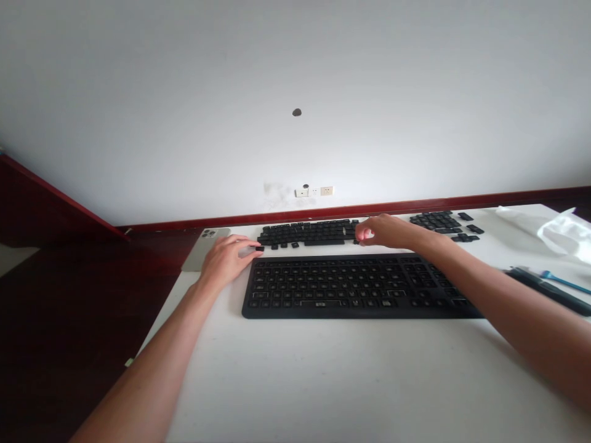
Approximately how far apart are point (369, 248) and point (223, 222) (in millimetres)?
1525

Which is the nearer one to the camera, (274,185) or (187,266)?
(187,266)

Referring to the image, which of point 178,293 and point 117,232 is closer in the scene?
point 178,293

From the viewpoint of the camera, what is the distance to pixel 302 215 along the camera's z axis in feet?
5.284

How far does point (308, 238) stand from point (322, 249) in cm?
5.3

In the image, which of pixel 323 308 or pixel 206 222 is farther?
pixel 206 222

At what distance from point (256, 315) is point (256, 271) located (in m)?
0.102

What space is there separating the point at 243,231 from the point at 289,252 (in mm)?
160

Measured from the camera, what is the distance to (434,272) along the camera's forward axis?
35.3 centimetres

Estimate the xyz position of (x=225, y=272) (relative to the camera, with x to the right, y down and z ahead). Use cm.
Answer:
(-13.2, 12.5, 35.5)

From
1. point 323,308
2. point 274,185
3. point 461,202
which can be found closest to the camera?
point 323,308

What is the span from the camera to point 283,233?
48.9 cm

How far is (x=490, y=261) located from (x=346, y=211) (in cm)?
119.9

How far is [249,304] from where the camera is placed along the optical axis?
34.0 centimetres

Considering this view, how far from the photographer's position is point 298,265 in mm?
396

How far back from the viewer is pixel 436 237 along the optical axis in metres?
0.291

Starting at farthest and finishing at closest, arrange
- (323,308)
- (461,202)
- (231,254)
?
(461,202), (231,254), (323,308)

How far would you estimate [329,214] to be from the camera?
158.2cm

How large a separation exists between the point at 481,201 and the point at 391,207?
715mm

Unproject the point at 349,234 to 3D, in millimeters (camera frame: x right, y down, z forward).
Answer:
(132, 41, 466)

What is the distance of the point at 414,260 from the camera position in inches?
14.88

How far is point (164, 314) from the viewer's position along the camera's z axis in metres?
0.354

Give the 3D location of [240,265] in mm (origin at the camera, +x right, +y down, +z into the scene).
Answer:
(-113, 118, 390)
